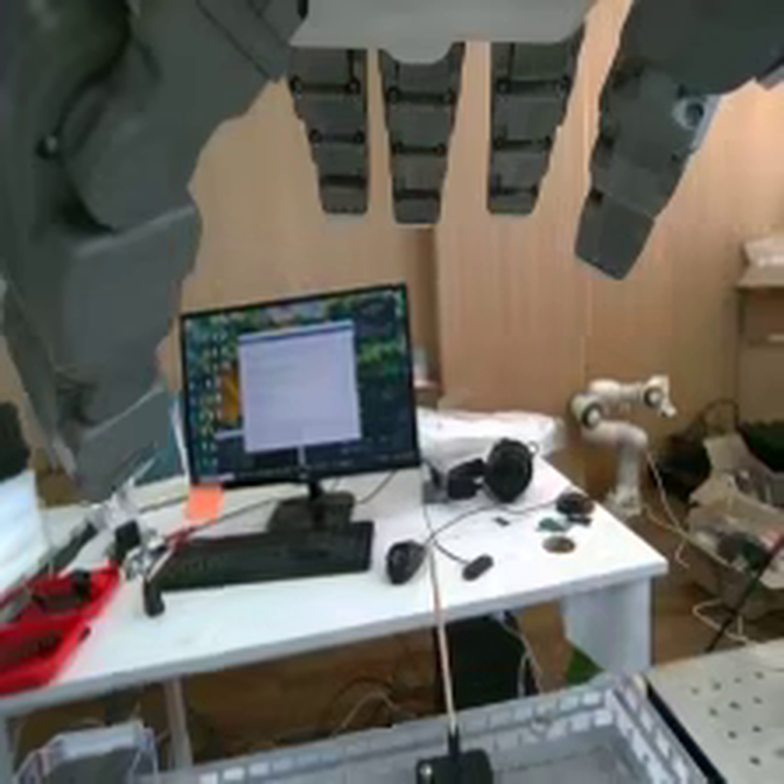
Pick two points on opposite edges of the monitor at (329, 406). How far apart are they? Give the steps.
Actual span ≈ 53.9 cm
Edges: (188, 416), (415, 400)
Span in pixels = √((415 − 188)² + (416 − 400)²) = 228 px
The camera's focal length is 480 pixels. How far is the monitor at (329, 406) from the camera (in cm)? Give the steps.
Distance = focal length × actual span ÷ span in pixels = 480 × 53.9 ÷ 228 = 113.5 cm
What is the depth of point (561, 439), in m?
1.316
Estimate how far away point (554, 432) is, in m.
1.276
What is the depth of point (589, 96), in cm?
270.2
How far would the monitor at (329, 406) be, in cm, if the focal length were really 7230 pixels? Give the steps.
Distance = focal length × actual span ÷ span in pixels = 7230 × 53.9 ÷ 228 = 1709.2 cm
